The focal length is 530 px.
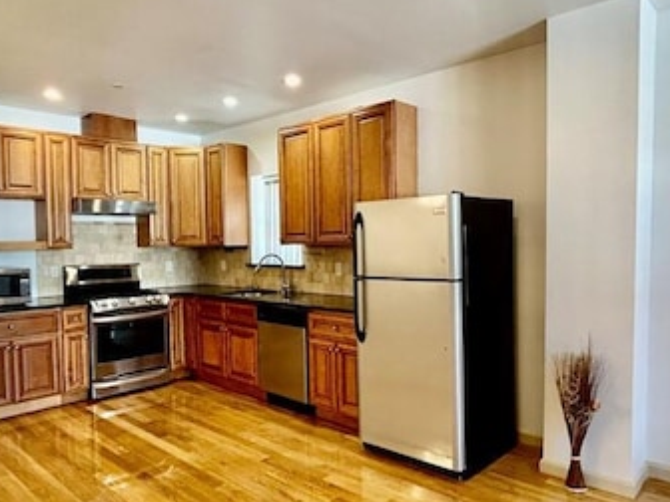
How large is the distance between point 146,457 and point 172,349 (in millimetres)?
1858

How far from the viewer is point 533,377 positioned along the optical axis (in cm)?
362

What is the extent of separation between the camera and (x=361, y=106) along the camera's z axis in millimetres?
4497

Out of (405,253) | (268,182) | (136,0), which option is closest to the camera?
(136,0)

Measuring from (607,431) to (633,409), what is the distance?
0.19 m

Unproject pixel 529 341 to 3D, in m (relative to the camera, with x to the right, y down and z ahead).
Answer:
(1.32, 0.63, 3.63)

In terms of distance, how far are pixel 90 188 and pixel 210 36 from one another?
241cm

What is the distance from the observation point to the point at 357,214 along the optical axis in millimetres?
3553

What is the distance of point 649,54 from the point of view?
2990mm

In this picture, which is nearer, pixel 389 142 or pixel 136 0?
pixel 136 0

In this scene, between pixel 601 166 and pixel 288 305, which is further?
pixel 288 305

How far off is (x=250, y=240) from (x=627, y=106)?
377 cm

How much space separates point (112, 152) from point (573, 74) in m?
4.09

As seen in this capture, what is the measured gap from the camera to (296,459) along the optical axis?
3.41 m

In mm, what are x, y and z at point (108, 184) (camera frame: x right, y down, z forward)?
(-2208, -639, 5088)

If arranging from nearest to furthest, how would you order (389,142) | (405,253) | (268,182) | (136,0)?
(136,0) < (405,253) < (389,142) < (268,182)

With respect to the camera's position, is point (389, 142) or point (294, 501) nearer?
point (294, 501)

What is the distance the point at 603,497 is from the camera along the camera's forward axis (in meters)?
2.87

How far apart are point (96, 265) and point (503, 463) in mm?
4185

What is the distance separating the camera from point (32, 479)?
309 centimetres

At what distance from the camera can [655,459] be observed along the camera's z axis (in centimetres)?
311

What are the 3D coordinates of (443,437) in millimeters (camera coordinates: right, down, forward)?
(643, 1120, 3147)

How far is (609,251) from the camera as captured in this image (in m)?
2.95
